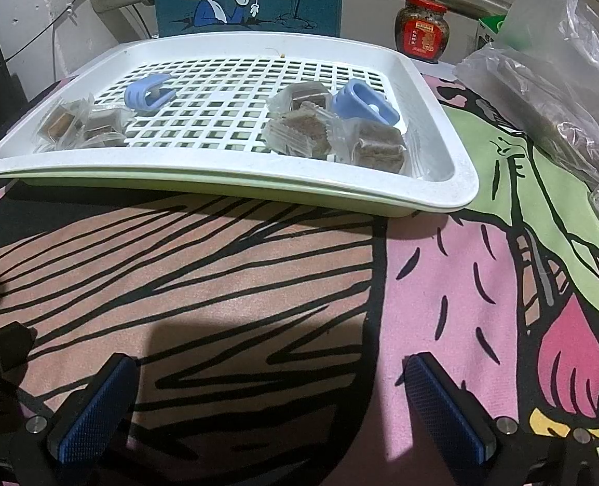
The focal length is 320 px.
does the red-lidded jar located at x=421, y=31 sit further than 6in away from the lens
yep
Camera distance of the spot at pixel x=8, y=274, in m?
0.123m
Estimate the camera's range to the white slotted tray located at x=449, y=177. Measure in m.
0.142m
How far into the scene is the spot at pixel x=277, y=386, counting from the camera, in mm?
105mm
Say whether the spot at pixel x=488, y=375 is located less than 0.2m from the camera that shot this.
yep
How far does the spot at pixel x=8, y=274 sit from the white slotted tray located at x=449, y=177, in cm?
24.2cm
